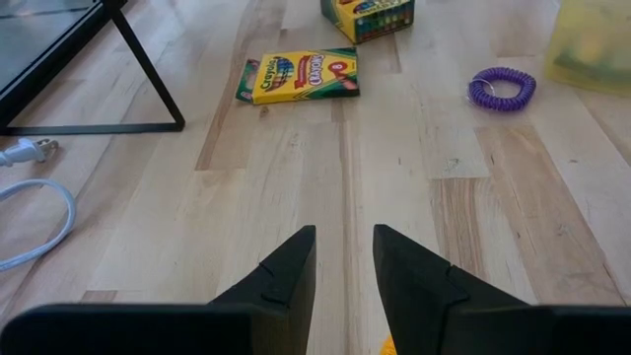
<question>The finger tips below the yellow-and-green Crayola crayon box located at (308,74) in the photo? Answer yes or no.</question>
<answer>Yes</answer>
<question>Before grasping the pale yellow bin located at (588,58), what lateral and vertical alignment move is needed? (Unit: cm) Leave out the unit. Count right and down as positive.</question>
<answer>19.0, -6.0</answer>
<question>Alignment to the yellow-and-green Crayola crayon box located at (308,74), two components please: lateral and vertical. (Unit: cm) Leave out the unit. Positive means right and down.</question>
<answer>-2.0, -4.7</answer>
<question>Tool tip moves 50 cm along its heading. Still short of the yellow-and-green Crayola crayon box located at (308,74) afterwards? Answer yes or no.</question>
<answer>No</answer>
